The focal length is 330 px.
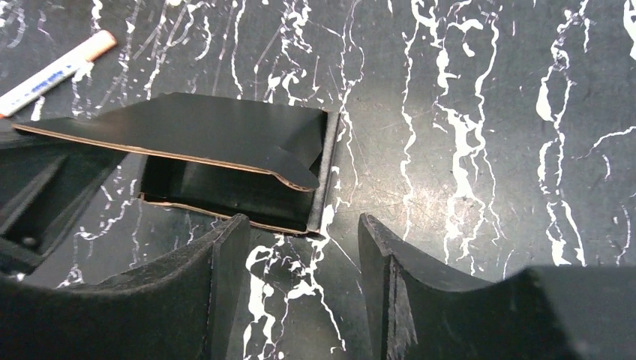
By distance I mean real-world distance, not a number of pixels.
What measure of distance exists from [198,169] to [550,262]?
25.2 centimetres

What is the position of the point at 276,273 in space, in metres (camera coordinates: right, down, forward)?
(-0.030, 0.063, 0.228)

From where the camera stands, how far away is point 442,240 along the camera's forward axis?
21.7cm

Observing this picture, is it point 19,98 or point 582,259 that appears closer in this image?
point 582,259

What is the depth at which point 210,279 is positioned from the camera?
0.316 ft

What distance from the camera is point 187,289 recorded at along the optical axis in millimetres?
79

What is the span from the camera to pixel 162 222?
24.7cm

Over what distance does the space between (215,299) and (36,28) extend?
35.4cm

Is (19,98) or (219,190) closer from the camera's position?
(219,190)

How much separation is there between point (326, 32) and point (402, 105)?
85 mm

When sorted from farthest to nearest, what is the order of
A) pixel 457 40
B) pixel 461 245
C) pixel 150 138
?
1. pixel 457 40
2. pixel 461 245
3. pixel 150 138

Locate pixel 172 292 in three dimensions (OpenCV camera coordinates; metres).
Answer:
(-0.032, 0.024, 0.071)

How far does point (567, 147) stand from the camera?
216 mm

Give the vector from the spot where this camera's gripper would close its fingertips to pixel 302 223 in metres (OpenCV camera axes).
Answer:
(-0.003, 0.011, 0.079)

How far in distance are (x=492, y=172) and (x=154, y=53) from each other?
285 mm

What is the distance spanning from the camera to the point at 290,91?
0.826 feet

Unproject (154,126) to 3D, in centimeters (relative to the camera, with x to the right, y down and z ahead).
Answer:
(-8.5, -2.9, 16.7)

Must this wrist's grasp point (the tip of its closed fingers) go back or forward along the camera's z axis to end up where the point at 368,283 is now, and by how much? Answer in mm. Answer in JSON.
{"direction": "back", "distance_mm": 27}

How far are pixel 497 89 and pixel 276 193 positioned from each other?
0.174 m

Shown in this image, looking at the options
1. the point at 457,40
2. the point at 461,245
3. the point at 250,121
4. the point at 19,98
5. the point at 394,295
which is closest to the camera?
the point at 394,295

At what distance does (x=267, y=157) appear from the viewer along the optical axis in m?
0.144

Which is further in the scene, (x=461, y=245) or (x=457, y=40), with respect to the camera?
(x=457, y=40)

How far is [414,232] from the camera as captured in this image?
220 millimetres

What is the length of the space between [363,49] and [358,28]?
1.9 cm

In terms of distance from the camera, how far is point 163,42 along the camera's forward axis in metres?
0.277

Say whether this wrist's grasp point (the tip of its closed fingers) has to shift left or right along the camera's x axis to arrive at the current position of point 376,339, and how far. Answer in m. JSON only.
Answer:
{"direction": "right", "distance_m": 0.028}

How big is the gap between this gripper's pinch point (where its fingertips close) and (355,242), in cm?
8.5
